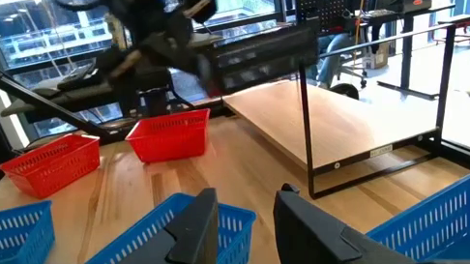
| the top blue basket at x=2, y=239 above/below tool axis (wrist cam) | down by 200 mm |
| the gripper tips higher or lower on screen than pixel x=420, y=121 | lower |
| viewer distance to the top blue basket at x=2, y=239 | 405 mm |
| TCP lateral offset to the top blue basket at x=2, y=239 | left by 294 mm |
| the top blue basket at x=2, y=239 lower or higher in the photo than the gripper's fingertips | lower |
